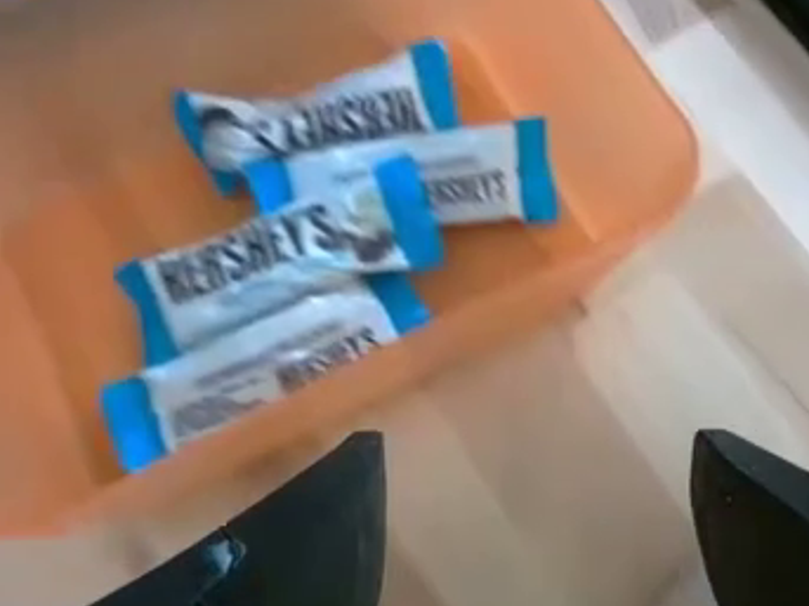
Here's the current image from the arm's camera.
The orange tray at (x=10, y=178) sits 20.9 centimetres from the gripper's fingertips.
